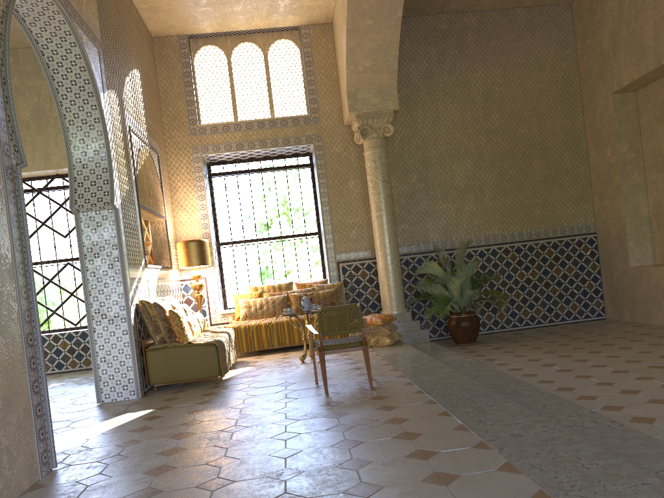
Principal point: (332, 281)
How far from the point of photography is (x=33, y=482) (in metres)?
5.43

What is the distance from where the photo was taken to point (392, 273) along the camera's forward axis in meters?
13.8

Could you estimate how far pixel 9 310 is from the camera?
5.36m

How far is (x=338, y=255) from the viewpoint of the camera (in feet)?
47.9

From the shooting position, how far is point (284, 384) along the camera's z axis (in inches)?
358

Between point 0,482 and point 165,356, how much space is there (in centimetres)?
488

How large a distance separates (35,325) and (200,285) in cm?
759

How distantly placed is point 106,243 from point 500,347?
8272 mm

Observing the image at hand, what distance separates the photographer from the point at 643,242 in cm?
1384

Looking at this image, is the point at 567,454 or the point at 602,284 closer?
the point at 567,454

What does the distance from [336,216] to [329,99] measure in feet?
9.76

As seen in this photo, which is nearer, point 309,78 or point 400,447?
point 400,447

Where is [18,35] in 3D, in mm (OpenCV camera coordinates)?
(-7263, -5693, 13300)

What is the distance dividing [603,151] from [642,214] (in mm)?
1876

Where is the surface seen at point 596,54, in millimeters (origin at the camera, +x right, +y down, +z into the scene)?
(6537, -5600, 14168)

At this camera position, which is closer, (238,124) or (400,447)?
(400,447)

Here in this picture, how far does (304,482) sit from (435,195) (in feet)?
36.7

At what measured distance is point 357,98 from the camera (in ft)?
44.3

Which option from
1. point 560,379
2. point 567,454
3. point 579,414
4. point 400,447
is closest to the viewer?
point 567,454

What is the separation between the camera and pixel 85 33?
8.73 meters

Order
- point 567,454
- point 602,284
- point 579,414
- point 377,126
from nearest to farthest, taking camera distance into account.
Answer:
point 567,454, point 579,414, point 377,126, point 602,284

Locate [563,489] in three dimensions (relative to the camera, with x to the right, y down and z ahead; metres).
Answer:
(1.59, 1.44, 3.96)

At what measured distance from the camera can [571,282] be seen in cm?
1508
